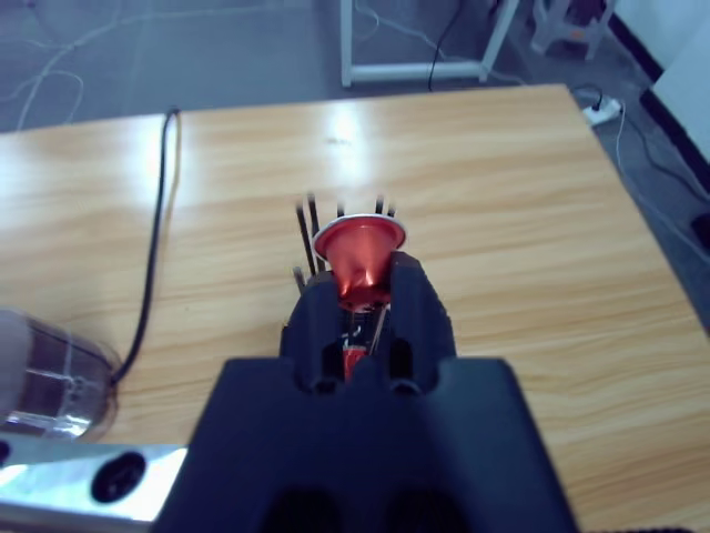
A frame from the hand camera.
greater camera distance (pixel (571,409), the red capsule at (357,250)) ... Pixel (571,409)
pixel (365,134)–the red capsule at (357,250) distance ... 39 cm
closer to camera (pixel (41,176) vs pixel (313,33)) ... Pixel (41,176)
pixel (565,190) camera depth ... 44 cm
